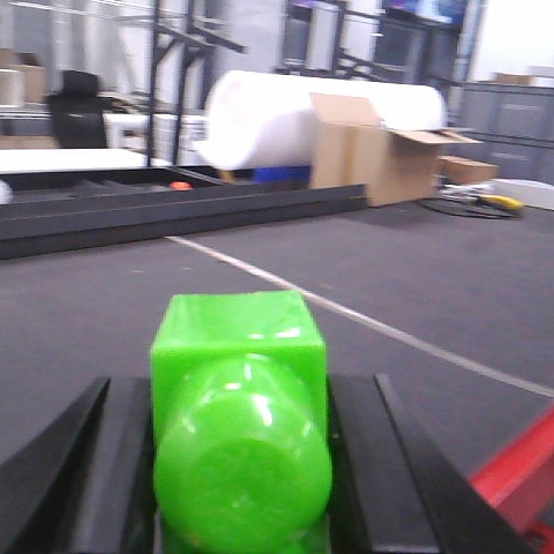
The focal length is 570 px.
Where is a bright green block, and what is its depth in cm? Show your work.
Position in the image: (239, 381)
Opposite edges: (153, 425), (328, 422)
Apparent size = sqrt((328 - 153)^2 + (425 - 422)^2) = 175 px
Real size: about 3.2 cm
Distance from the camera = focal length * real size / apparent size = 570 * 3.2 / 175 = 10.4 cm
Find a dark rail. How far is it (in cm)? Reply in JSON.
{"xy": [105, 218], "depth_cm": 122.1}
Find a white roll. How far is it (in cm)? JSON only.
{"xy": [268, 117], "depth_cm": 194.4}
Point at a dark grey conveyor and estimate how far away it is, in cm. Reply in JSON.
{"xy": [15, 335], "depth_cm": 80.2}
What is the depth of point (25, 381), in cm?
68.8
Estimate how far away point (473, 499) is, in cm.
9.0
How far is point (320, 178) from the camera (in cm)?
191.7
